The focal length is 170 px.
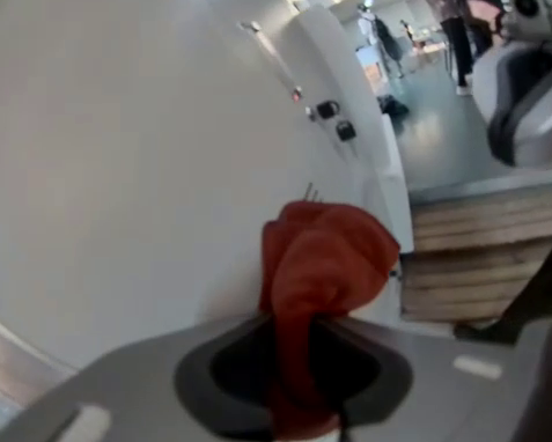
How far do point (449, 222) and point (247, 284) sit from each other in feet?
3.842

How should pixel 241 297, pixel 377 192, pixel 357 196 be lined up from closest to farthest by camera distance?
pixel 241 297 → pixel 357 196 → pixel 377 192

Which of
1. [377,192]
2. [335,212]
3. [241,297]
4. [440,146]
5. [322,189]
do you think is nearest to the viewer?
[241,297]

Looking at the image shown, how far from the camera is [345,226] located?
0.112 meters

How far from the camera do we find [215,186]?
0.092 meters

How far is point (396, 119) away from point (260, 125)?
2.028m

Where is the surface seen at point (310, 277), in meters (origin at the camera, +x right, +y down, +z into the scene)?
(0.020, 0.033, 0.097)

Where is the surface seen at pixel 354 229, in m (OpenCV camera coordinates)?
(0.053, 0.006, 0.111)

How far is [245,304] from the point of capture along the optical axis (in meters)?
0.095

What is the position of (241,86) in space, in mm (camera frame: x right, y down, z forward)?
(-28, -103, 114)

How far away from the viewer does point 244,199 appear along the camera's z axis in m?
0.105

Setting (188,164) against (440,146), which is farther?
(440,146)

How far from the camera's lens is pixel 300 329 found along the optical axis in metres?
0.087

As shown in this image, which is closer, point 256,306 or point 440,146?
point 256,306

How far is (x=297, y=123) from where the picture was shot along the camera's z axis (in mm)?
166

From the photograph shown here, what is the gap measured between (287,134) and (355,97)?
420mm

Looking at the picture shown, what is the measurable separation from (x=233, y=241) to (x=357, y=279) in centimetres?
8.0

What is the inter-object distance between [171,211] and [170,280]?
0.031m

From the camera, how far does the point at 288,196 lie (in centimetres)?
13.8

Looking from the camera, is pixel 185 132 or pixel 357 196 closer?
pixel 185 132

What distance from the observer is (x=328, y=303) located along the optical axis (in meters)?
0.094

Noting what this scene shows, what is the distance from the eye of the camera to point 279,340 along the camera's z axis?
0.284ft

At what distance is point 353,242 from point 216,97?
0.131 m
